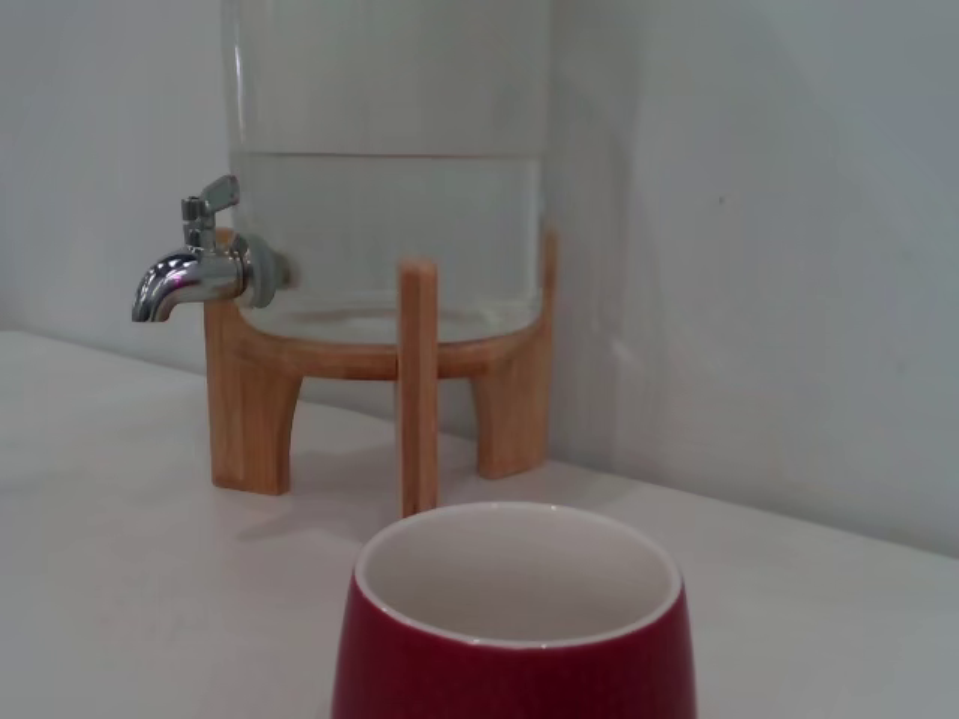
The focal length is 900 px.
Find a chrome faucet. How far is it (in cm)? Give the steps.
Position in the image: (207, 270)
Opposite edges: (134, 306), (254, 235)
Size in pixels = √((254 − 134)² + (306 − 235)²) = 139 px
Real size ≈ 5.9 cm
Distance = focal length × real size / size in pixels = 900 × 5.9 / 139 = 38.2 cm
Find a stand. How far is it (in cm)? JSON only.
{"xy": [244, 453], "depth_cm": 49.8}
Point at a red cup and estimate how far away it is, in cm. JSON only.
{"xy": [507, 610], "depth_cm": 25.3}
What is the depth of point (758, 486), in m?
0.501
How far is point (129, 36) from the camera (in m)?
0.713
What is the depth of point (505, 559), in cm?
25.4
